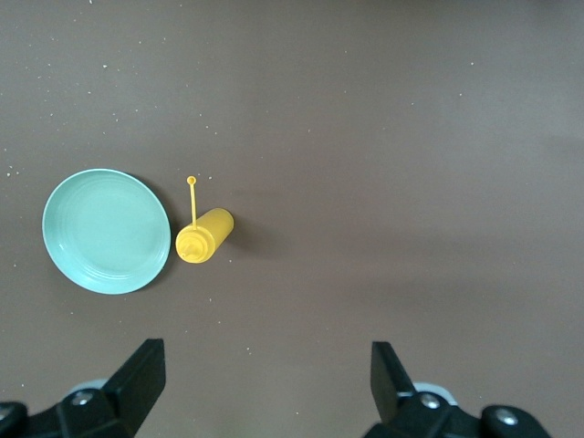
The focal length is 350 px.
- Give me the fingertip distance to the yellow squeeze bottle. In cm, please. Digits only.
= 27
